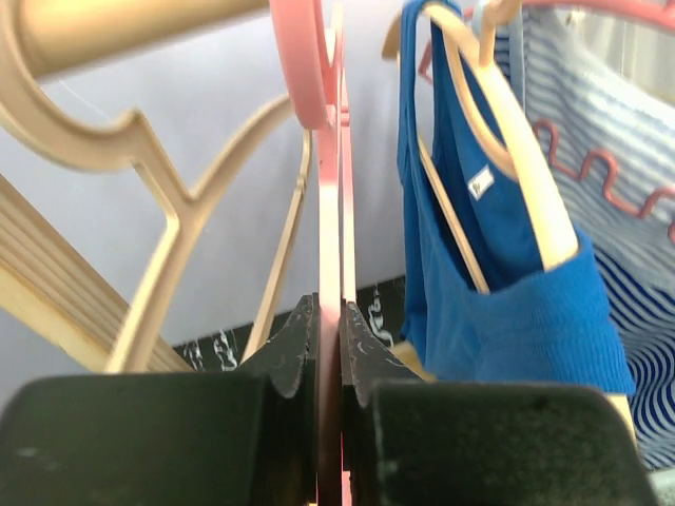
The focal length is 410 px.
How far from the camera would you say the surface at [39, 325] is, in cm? Estimated at 18.9 cm.
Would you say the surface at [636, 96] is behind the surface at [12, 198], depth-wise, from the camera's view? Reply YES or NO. YES.
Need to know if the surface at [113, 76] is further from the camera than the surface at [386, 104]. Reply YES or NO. NO.
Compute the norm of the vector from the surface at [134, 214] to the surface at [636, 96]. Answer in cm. Around 51.5 cm, point to point.
